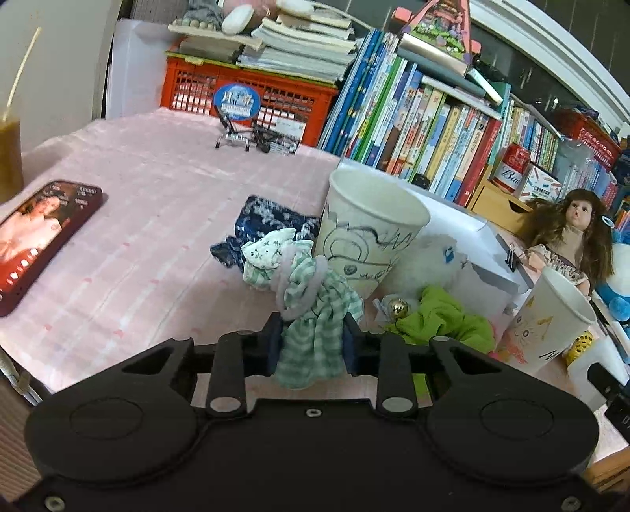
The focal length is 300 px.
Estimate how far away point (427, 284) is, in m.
0.206
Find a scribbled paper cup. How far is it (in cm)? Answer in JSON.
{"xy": [370, 219], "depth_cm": 17.3}
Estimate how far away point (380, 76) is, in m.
0.498
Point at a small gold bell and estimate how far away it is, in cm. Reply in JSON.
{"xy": [397, 308], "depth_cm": 19.2}
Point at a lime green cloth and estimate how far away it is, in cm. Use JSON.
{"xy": [440, 315], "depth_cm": 17.3}
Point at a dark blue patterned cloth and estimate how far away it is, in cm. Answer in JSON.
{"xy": [261, 216], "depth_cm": 23.5}
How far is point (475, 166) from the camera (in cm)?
56.7
